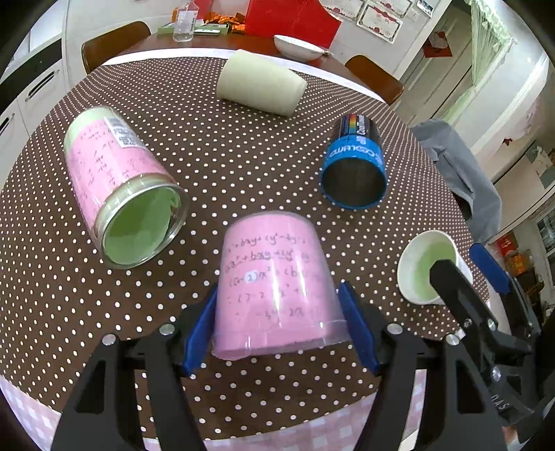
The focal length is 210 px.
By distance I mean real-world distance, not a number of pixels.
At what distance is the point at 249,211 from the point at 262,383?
137 mm

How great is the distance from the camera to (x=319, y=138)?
27.4 centimetres

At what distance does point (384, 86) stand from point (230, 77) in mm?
818

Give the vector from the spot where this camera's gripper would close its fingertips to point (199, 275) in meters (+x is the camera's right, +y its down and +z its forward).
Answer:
(-0.057, -0.004, 0.013)

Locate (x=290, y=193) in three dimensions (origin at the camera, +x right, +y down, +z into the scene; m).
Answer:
(0.012, -0.038, 0.208)

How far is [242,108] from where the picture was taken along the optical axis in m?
0.259

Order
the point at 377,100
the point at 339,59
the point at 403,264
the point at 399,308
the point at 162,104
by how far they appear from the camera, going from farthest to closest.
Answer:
1. the point at 339,59
2. the point at 377,100
3. the point at 162,104
4. the point at 403,264
5. the point at 399,308

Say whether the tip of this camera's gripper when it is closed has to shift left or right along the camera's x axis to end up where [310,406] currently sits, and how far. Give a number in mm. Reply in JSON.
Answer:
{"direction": "right", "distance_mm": 23}

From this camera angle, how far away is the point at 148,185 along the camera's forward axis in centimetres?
9.5

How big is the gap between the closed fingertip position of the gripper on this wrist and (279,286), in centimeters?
4.7

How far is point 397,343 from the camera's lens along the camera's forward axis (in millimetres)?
63

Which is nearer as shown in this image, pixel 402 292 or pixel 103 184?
pixel 103 184

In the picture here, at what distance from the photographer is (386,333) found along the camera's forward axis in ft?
0.228

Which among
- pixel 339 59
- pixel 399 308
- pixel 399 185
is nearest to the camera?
pixel 399 308

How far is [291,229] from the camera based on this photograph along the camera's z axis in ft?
0.339

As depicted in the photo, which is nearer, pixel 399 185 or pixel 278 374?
pixel 278 374

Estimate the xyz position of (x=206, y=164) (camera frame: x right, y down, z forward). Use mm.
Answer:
(-71, -66, 194)

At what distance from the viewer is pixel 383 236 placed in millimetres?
220

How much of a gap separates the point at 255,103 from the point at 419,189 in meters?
0.298

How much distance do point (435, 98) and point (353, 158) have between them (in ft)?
7.396

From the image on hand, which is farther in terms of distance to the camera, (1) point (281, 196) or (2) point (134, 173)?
(1) point (281, 196)

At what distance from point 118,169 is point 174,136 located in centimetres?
13.4

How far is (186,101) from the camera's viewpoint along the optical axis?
0.775 ft

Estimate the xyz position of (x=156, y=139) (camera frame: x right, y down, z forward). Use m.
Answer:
(-0.134, -0.101, 0.192)

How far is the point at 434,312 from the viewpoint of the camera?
192 millimetres

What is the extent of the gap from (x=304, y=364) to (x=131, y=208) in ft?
0.508

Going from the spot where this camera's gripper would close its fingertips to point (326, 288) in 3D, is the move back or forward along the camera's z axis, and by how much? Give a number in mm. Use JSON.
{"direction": "back", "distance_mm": 36}
